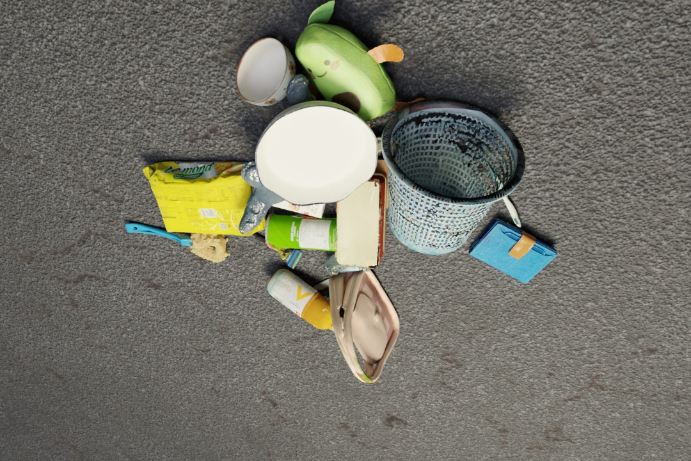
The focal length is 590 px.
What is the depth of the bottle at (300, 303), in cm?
128.2
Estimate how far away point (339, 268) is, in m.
1.199
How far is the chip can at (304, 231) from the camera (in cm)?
118.3
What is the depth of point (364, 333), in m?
1.161
